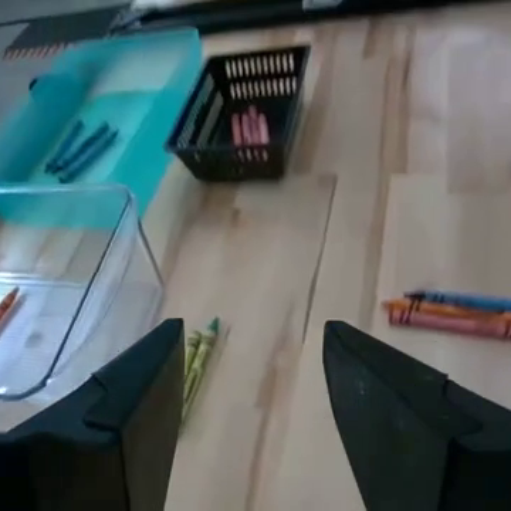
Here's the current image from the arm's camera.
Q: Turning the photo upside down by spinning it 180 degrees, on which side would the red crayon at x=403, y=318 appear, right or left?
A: left
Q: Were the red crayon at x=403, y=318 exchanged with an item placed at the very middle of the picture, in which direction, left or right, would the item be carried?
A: right
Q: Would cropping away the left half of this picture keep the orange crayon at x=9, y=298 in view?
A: no
